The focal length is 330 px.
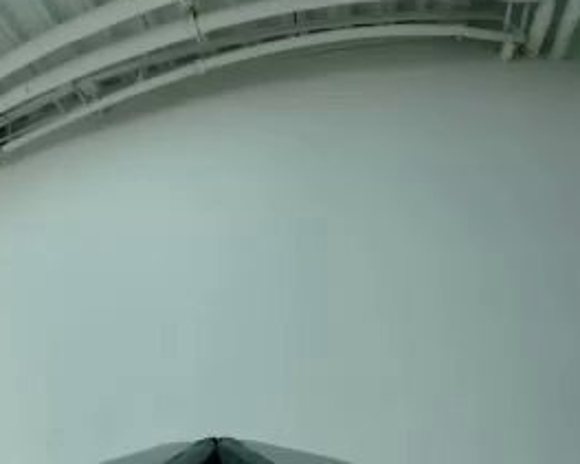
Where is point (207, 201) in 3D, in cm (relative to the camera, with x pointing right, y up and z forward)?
(-28.7, 11.3, 114.9)

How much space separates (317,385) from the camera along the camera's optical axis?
0.797m

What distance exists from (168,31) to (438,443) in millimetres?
1625

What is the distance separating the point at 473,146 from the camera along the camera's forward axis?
114.5 centimetres

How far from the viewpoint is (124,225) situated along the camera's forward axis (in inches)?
45.17

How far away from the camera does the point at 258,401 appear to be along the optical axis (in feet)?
2.584

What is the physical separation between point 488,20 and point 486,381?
4.918 ft

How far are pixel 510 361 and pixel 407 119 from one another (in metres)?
0.879

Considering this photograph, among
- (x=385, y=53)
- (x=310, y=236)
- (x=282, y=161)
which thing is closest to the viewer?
(x=310, y=236)

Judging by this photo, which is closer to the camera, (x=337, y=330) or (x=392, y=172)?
(x=337, y=330)

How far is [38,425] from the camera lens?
30.41 inches

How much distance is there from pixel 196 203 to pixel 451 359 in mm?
931

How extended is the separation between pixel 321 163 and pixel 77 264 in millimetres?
972

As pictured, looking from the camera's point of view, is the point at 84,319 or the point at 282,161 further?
the point at 282,161

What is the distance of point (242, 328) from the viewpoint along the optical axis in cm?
89.6

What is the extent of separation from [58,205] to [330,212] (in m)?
1.170

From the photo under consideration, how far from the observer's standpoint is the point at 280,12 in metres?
1.212

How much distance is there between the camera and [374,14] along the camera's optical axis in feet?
4.781

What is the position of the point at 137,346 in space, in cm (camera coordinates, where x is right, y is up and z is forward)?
(-46.1, -34.6, 89.7)

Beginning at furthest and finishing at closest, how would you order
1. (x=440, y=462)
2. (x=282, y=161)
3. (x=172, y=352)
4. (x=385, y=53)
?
1. (x=385, y=53)
2. (x=282, y=161)
3. (x=172, y=352)
4. (x=440, y=462)

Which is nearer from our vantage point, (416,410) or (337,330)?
(416,410)

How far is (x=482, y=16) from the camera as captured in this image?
133.9cm

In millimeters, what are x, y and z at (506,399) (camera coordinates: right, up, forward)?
(563, -393, 726)
